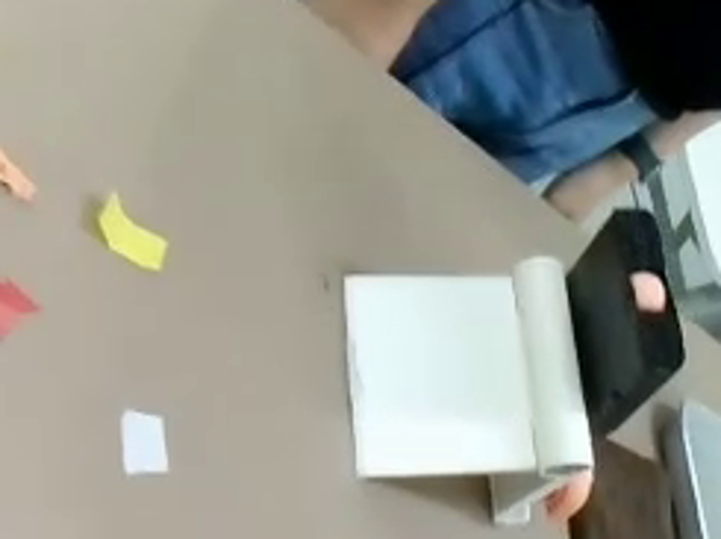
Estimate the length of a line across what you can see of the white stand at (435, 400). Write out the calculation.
Physical span ≈ 10.9 cm
Opposite edges: (350, 409), (579, 385)
Span in the image = sqrt((579 - 350)^2 + (409 - 385)^2) = 230 px
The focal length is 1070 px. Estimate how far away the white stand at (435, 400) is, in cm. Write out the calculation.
Depth = focal length * physical span / span in the image = 1070 * 10.9 / 230 = 50.7 cm
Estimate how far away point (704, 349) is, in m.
1.097
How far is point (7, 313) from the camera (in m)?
0.340
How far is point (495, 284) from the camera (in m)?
0.536
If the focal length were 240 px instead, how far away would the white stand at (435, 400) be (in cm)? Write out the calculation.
Depth = focal length * physical span / span in the image = 240 * 10.9 / 230 = 11.4 cm
